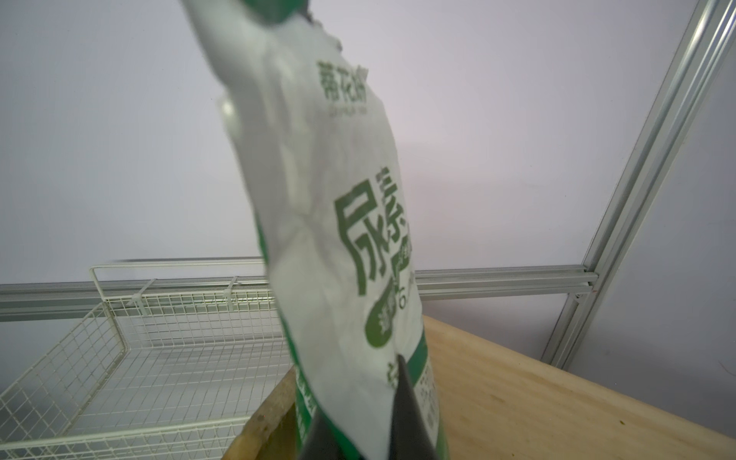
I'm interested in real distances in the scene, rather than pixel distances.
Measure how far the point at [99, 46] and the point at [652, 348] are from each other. Measured in 3D, the distance from the point at [99, 46] to the point at [652, 348] is 734 millimeters.
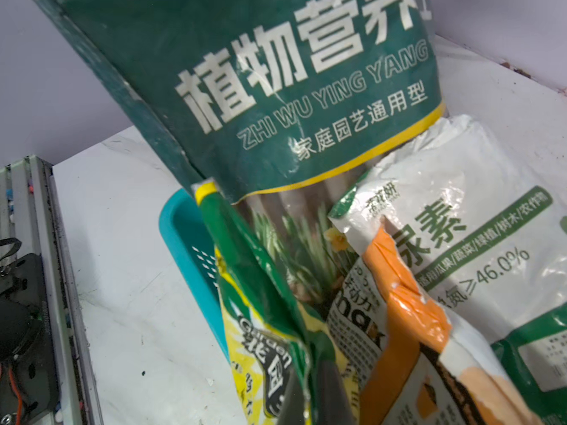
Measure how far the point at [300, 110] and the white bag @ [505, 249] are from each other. Measured in 3D, the distance from the point at [300, 110] to the white bag @ [505, 249] is 134 millimeters.
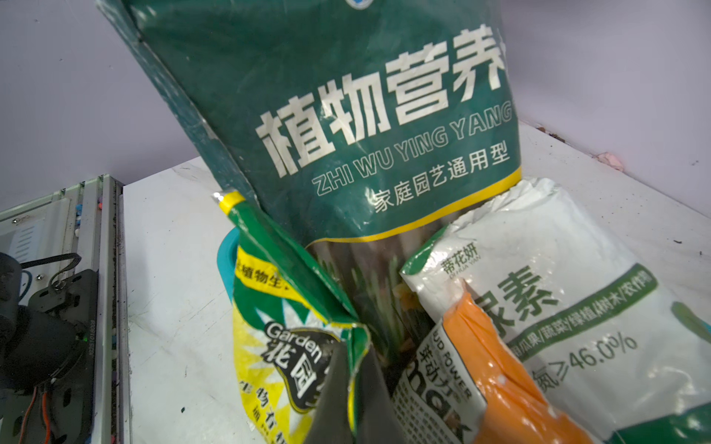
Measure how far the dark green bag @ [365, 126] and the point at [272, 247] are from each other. Measured in 3D, the distance from the dark green bag @ [365, 126] to the point at [272, 247] is 82 millimeters.
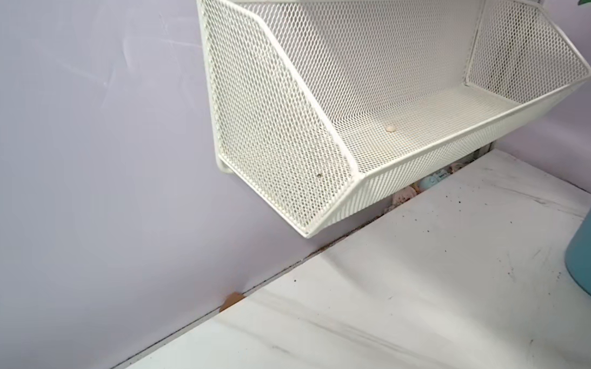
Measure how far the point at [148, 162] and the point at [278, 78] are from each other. Measured in 3D, the distance from the point at [148, 162] to the point at [278, 78] is 135 millimeters.
